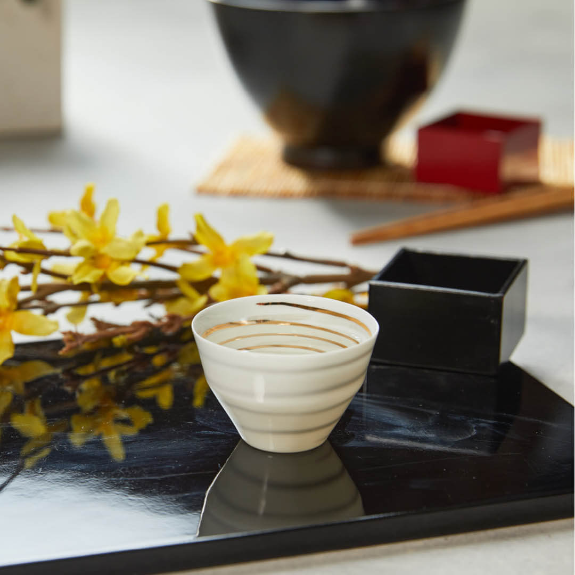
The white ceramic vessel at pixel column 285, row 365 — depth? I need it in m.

Somewhere near 0.405 meters.

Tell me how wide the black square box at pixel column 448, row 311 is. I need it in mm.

Roughly 55 millimeters.

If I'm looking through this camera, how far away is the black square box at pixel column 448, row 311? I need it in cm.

Roughly 49.3 centimeters.

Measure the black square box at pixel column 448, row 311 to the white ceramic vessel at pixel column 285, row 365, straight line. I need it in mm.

roughly 106 millimeters

